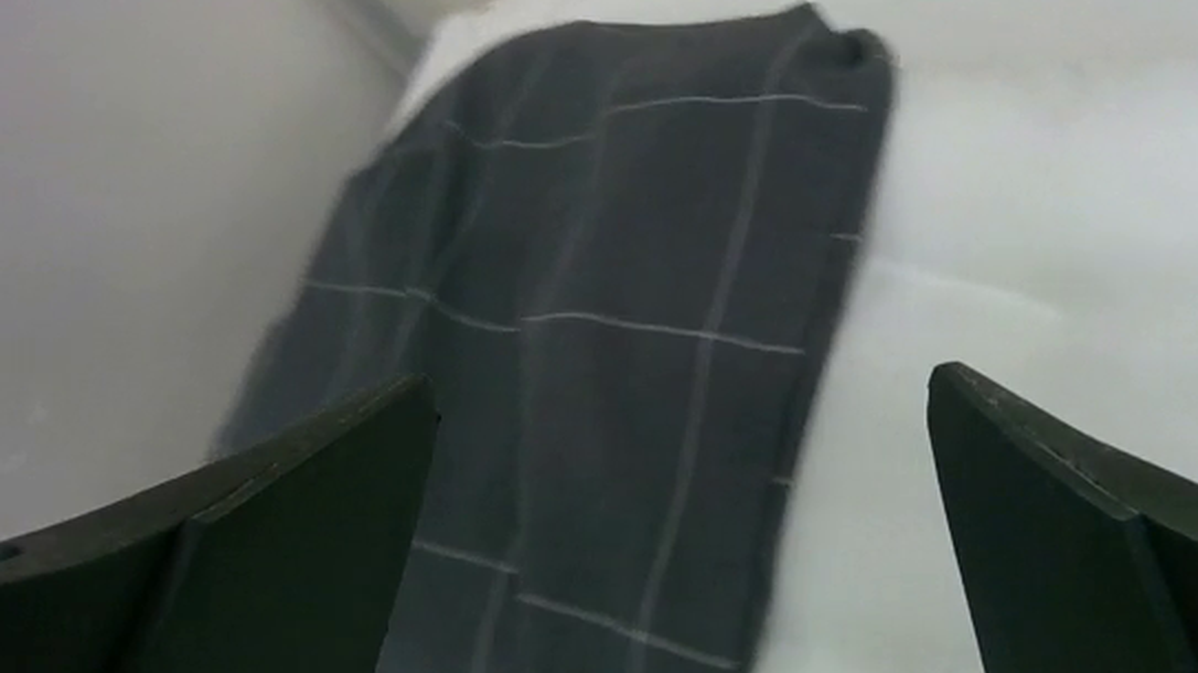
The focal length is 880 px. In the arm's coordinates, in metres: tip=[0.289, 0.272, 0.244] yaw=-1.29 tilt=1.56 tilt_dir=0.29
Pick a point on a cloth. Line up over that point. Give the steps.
Cloth: at (599, 402)
Where the gripper would land: (1025, 671)
Gap right in the picture ≈ -0.112 m
Gap up in the picture ≈ 0.091 m
Picture right, in the arm's axes = (cos(yaw), sin(yaw)) = (cos(-1.29), sin(-1.29)) = (0.277, -0.961)
Picture up, in the arm's axes = (-sin(yaw), cos(yaw)) = (0.961, 0.277)
Move = gap right · picture right + gap up · picture up = -0.112 · (0.277, -0.961) + 0.091 · (0.961, 0.277) = (0.056, 0.133) m
Goal = tip + move = (0.289, 0.272) + (0.056, 0.133) = (0.345, 0.405) m
Length of the move = √(0.056² + 0.133²) = 0.144 m
Lined up before moving (within 0.02 m)? 0.144 ≥ 0.02, so no
